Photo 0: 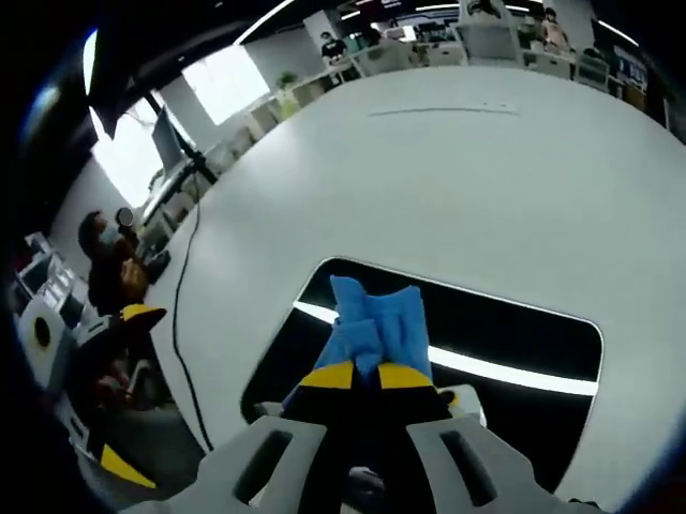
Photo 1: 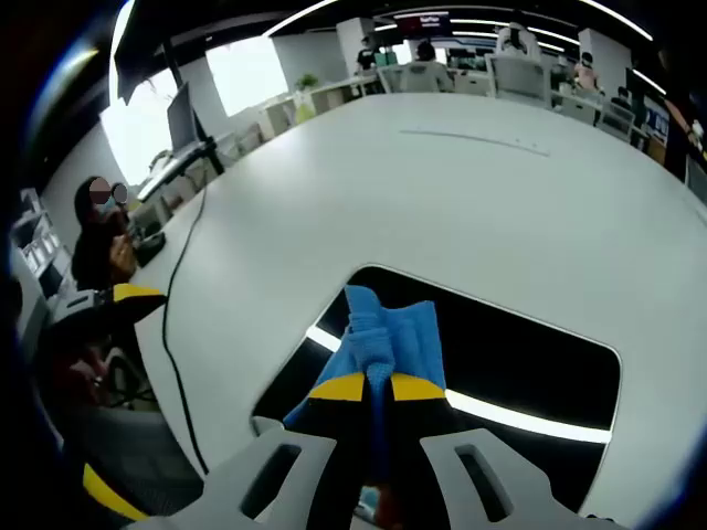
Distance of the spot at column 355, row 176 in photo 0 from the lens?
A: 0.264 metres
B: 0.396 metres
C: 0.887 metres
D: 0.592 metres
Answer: A
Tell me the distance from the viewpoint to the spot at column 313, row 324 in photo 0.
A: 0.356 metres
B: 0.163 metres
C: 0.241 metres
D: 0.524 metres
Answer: B
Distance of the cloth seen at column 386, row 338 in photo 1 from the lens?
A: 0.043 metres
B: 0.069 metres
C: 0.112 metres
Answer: C
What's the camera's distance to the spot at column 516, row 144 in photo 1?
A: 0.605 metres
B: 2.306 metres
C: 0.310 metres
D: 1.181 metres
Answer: C
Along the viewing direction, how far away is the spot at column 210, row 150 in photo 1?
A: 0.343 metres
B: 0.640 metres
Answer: B
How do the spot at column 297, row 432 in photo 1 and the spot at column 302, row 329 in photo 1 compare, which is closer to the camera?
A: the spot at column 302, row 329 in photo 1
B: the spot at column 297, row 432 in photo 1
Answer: B
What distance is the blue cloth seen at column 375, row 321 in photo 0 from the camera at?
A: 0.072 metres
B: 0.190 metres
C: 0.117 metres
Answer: C
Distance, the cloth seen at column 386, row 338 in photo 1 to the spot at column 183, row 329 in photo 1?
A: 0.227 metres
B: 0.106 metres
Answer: A
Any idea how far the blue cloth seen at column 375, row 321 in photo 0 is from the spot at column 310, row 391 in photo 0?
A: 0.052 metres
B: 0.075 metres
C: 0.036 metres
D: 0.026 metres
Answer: A
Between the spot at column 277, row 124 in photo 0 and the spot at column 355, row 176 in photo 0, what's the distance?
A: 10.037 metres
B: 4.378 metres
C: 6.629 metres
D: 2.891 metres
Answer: B
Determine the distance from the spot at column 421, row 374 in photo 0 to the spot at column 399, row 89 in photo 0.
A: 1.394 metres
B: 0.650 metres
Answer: B
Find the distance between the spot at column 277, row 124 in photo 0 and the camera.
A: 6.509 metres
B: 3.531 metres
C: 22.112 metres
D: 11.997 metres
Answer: B
